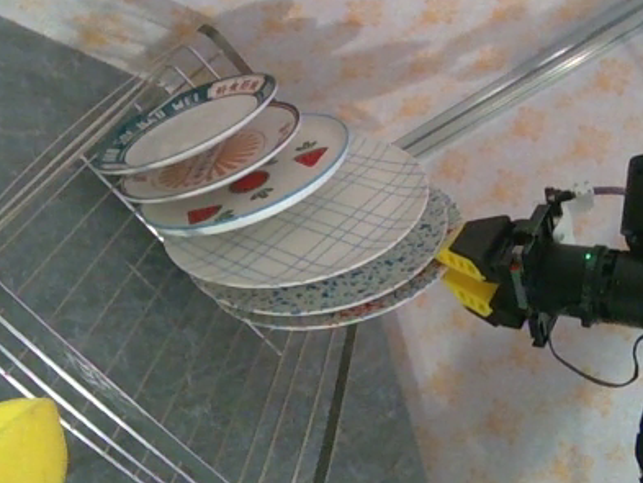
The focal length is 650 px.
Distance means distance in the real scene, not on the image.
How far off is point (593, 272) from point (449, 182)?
0.49 metres

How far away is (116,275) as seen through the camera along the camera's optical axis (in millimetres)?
578

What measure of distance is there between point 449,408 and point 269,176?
1.553 feet

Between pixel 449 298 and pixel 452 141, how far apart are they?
0.23 metres

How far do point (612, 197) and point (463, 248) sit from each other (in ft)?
1.23

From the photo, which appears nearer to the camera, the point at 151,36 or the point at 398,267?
the point at 398,267

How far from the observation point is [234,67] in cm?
69.0

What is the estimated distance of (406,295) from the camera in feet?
1.76

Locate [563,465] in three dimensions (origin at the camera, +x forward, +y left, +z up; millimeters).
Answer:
(789, -293, -270)

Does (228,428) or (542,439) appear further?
(542,439)

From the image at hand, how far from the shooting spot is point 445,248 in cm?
54.2

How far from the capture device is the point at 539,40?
2.712ft

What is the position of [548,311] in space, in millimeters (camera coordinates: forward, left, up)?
(501, -177, -54)

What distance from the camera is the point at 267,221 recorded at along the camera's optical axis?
1.941 feet

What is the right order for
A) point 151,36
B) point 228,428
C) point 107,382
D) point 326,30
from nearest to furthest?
point 107,382, point 228,428, point 151,36, point 326,30

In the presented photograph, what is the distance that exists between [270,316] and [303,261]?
5.6 cm

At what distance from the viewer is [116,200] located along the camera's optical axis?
0.61 metres

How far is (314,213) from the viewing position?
0.59 m

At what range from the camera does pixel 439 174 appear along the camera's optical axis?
3.149 feet

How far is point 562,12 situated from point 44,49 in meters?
0.61

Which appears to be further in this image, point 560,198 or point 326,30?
point 326,30

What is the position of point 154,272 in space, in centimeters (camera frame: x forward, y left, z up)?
(61.1, 15.6, -2.8)

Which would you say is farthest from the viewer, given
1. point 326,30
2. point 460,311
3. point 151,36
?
point 460,311
